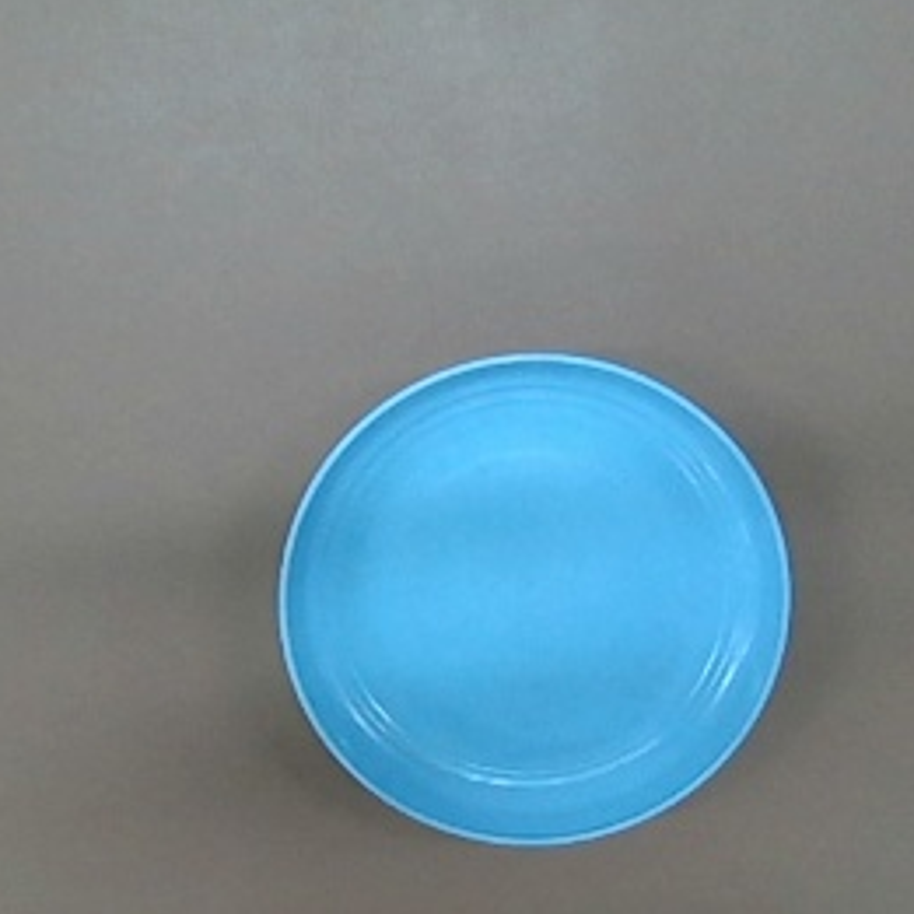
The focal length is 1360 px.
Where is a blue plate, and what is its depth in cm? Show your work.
Position in the image: (534, 572)
Endpoints: (281, 598), (789, 598)
Size in pixels = 789 - 281 = 508 px
Actual size ≈ 19.7 cm
Depth = focal length * actual size / size in pixels = 1360 * 19.7 / 508 = 52.7 cm
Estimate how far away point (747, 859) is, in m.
0.576
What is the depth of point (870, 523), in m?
0.538
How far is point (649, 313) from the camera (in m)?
0.519
